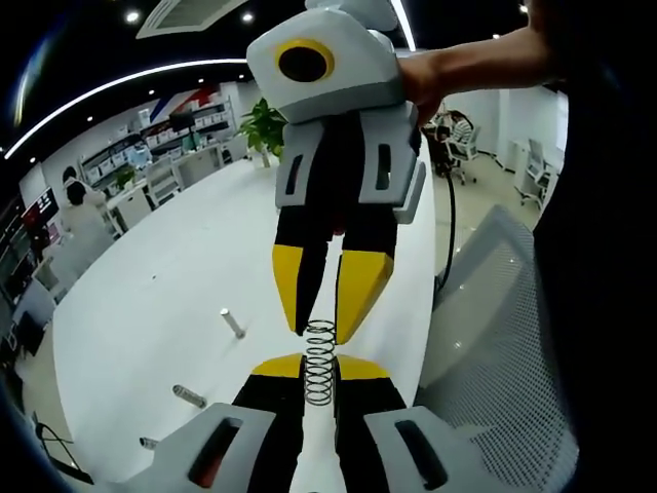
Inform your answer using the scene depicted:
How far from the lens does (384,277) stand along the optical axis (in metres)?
0.093

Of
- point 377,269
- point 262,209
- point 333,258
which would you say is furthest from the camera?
point 262,209

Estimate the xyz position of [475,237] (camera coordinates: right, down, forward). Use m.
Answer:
(0.224, -0.027, 0.262)

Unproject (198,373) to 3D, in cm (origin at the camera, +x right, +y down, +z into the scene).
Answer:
(-17.8, 16.7, 23.9)

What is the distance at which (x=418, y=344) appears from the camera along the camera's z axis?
0.247m

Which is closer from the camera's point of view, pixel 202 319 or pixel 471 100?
pixel 202 319

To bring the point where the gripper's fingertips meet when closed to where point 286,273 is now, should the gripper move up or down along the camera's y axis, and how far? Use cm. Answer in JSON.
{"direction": "up", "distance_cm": 4.9}

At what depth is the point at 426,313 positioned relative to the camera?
0.281 meters

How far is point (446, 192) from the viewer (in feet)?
8.210

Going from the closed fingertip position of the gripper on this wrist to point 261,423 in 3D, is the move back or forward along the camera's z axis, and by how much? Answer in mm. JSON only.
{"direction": "back", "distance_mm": 67}

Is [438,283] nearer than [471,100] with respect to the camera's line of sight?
Yes

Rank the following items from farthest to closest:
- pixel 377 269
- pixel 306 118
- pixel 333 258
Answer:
pixel 333 258, pixel 306 118, pixel 377 269

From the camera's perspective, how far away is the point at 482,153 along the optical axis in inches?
158.85

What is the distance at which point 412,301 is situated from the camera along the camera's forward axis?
0.303 meters

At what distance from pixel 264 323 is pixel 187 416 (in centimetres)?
18.9

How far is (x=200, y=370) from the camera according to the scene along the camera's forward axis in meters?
0.244

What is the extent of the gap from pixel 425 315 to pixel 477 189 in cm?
330.6

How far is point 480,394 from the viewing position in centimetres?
14.6

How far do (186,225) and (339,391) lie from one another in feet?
2.380

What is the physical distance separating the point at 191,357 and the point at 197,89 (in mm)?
6854

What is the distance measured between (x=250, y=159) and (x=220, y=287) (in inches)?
43.60

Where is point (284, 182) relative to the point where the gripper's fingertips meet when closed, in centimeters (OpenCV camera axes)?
(-2.7, -10.2, 0.7)

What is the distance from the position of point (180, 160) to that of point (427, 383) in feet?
7.331

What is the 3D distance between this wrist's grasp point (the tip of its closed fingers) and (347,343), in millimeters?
162

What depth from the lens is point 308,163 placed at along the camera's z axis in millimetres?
116

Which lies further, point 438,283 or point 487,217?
point 438,283

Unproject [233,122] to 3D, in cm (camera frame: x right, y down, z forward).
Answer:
(-271.4, -401.9, 524.4)
